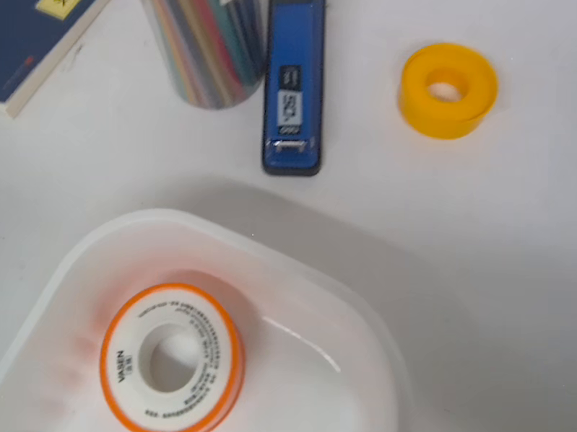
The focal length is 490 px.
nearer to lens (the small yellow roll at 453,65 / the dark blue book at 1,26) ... The small yellow roll.
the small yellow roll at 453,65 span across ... 5.5 cm.
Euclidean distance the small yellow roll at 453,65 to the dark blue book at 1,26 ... 32.8 cm.
